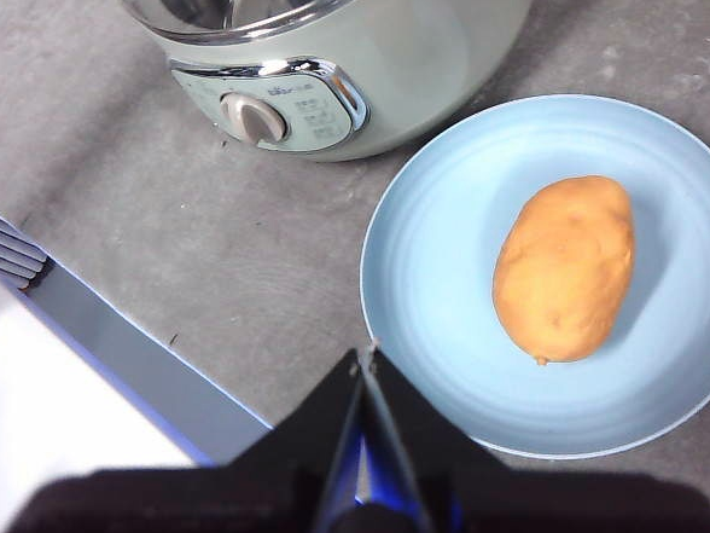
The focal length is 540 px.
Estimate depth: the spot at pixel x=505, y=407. 286mm
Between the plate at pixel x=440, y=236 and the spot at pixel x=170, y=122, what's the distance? 272mm
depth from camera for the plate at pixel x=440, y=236 333mm
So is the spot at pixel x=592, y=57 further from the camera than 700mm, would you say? no
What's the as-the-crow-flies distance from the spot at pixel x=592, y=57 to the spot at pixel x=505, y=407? 225mm
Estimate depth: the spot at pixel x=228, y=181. 422mm
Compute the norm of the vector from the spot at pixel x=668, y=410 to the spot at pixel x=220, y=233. 304mm
